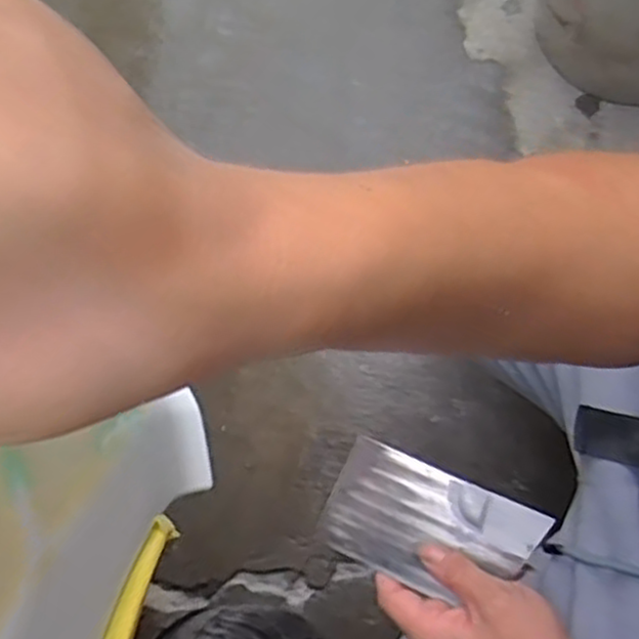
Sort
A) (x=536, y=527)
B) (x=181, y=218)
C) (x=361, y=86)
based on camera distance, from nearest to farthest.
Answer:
1. (x=181, y=218)
2. (x=536, y=527)
3. (x=361, y=86)

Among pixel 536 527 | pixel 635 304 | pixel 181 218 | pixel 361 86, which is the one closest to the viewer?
pixel 181 218

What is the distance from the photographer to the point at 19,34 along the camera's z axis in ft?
0.388

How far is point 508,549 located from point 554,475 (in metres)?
0.339

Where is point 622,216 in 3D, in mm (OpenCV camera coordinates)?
(105, -36, 240)

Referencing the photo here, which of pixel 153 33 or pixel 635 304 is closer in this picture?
pixel 635 304

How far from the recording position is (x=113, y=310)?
0.130 m

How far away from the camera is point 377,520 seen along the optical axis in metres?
0.525

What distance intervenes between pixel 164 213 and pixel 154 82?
0.911 m

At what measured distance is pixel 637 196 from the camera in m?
0.251

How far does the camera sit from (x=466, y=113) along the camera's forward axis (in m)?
0.894

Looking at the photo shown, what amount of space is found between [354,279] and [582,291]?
10.4cm

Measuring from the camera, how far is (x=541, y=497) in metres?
0.811

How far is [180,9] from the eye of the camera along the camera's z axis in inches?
38.11

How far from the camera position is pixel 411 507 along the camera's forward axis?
1.714 feet

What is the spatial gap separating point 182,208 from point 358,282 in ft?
0.150

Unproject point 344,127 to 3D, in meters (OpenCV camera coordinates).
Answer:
(0.034, -0.257, 0.948)

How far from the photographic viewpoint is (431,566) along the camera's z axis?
19.47 inches

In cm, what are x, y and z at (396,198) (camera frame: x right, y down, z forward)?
(2.0, -3.2, 18.6)

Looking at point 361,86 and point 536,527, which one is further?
point 361,86

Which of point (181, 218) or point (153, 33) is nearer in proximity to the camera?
point (181, 218)

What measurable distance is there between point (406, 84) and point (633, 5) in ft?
1.048

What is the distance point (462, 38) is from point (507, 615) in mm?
721
